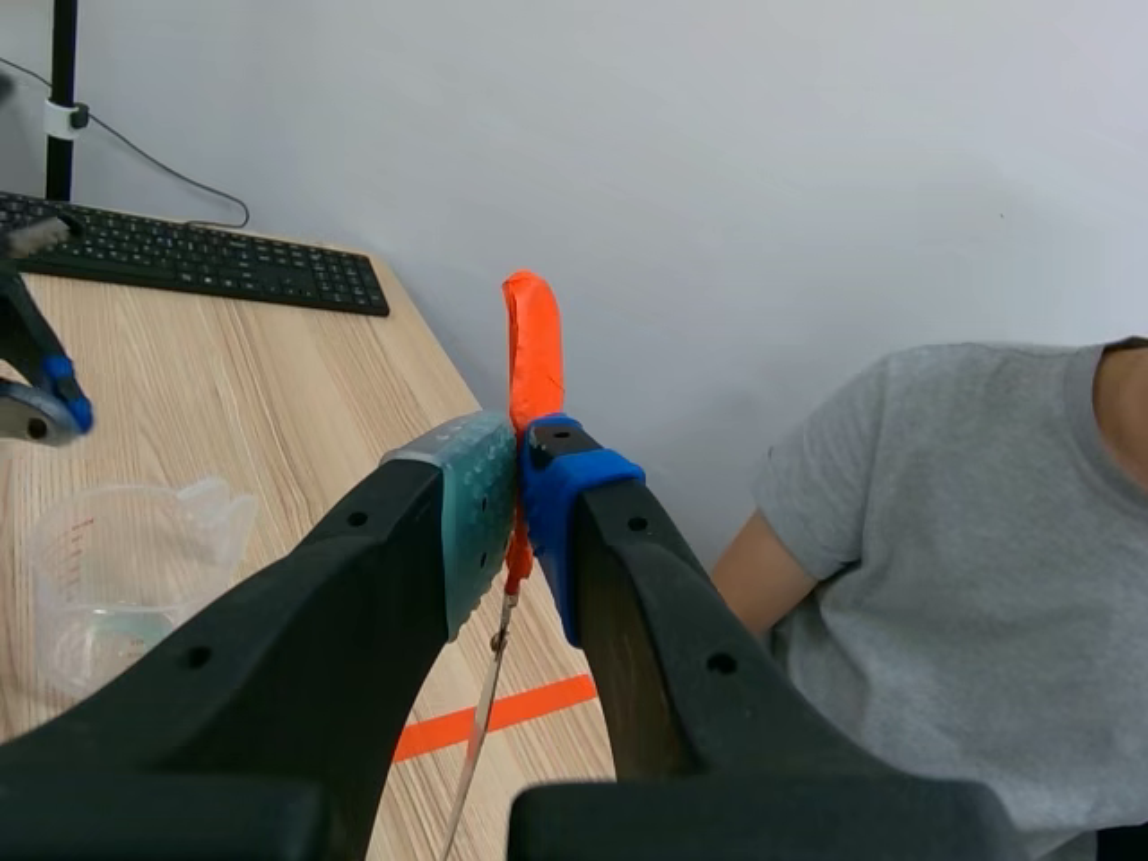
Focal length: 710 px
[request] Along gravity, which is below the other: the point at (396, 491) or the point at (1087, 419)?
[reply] point at (1087, 419)
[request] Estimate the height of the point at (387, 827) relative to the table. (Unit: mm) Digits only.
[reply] 0
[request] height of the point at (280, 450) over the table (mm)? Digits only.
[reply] 0
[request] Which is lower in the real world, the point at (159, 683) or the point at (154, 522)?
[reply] point at (154, 522)
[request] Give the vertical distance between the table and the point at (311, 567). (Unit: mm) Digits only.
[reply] 342
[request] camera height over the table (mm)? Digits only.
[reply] 404
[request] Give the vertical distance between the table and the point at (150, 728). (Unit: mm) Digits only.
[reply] 344
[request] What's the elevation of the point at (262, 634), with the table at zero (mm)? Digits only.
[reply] 344
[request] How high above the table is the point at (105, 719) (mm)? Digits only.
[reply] 342
